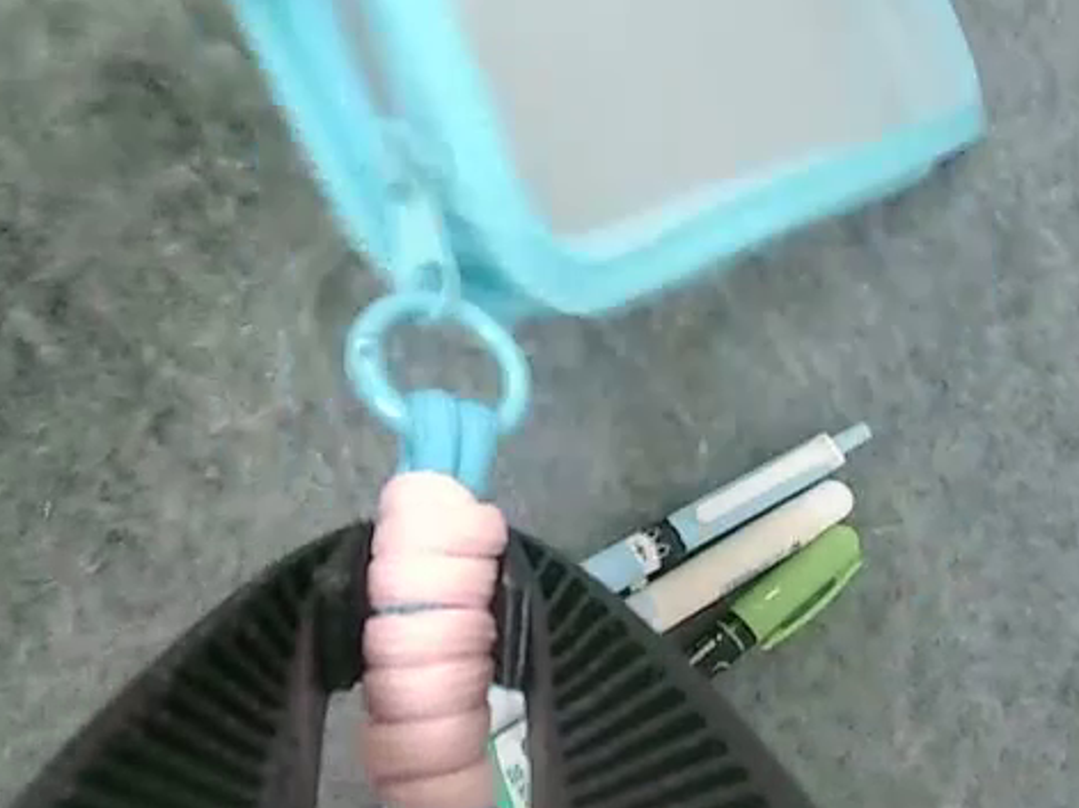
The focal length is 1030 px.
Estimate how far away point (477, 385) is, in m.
0.265
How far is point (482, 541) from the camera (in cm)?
13.1
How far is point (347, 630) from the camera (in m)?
0.123
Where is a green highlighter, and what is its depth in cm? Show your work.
Position in the image: (796, 591)
Opposite edges: (760, 577), (797, 632)
Size in pixels = √((797 − 760)² + (632 − 577)²) = 66 px
Real size ≈ 1.7 cm
Depth = focal length × real size / size in pixels = 1030 × 1.7 / 66 = 26.5 cm
